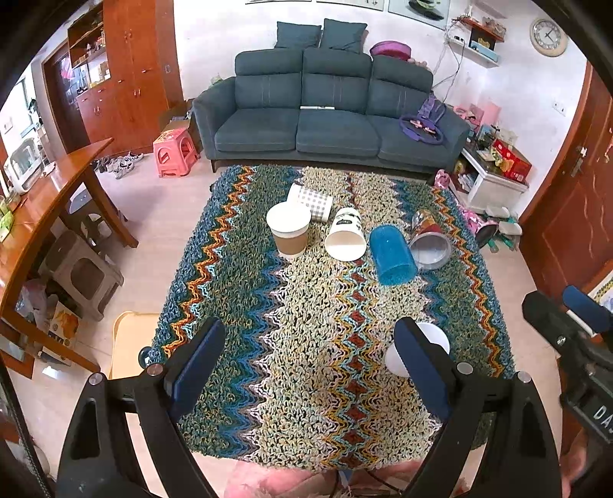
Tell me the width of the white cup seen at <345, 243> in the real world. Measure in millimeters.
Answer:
About 67 millimeters.
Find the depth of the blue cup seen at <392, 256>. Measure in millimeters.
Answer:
About 371 millimeters.
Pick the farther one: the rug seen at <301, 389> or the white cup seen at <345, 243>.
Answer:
The white cup.
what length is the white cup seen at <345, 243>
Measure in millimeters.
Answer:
About 97 millimeters.
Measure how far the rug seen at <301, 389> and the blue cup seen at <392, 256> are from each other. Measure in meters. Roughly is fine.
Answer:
About 0.25 meters.
